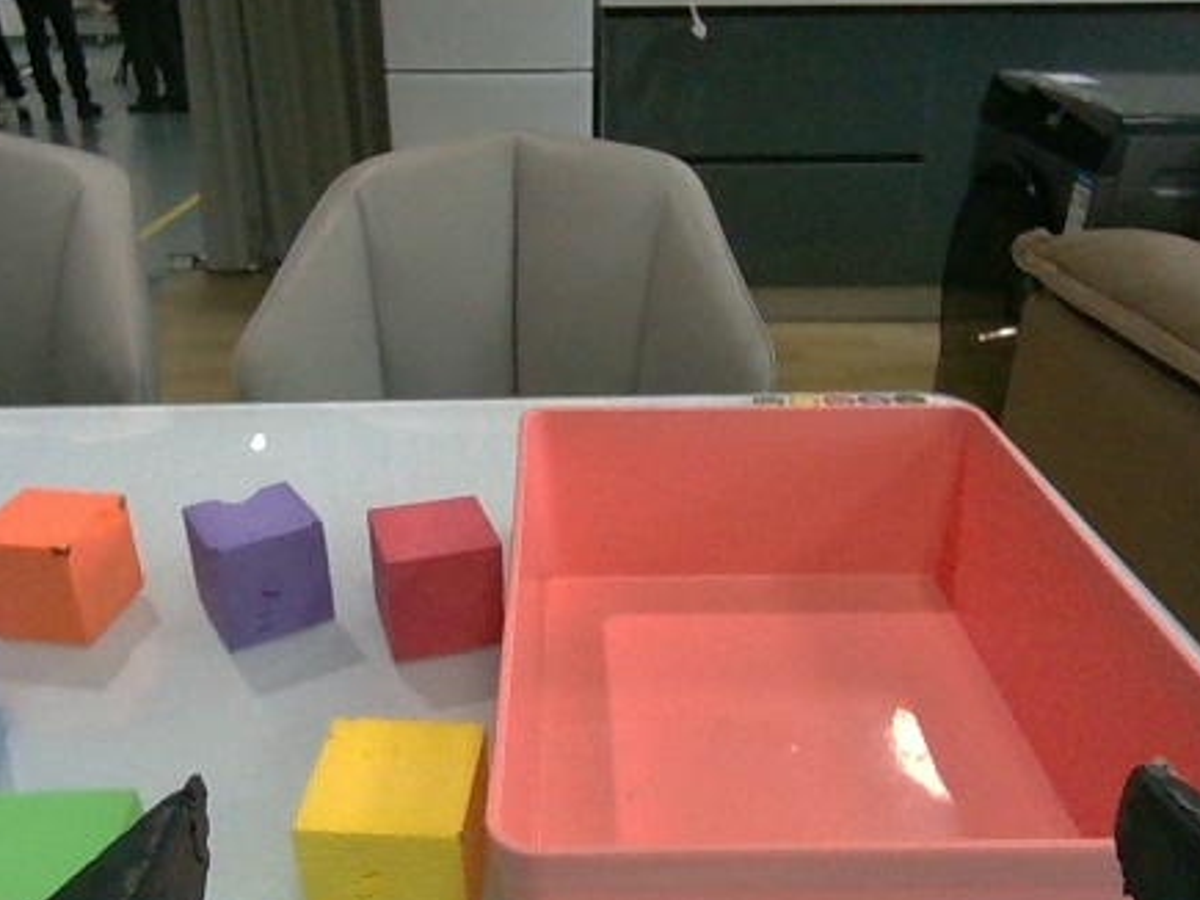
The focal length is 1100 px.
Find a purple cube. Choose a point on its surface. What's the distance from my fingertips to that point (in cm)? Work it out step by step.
Where the fingertips would meet: at (615, 804), depth ~ 10.0 cm
Purple cube: at (260, 559), depth ~ 56.3 cm
Ahead = object depth - fingertip depth = 56.3 - 10.0 = 46.3 cm
Right of the fingertips ~ -14.5 cm
Down from the fingertips ~ -2.2 cm
Total distance = sqrt(ahead**2 + right**2 + down**2) = sqrt(46.3**2 + (-14.5)**2 + (-2.2)**2) = 48.6 cm
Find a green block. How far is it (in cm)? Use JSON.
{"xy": [9, 848], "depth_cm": 37.0}
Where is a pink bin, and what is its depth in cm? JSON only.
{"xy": [837, 688], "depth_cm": 54.2}
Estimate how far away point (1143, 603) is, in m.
0.417
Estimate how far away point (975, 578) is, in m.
0.570
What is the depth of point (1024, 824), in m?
0.458
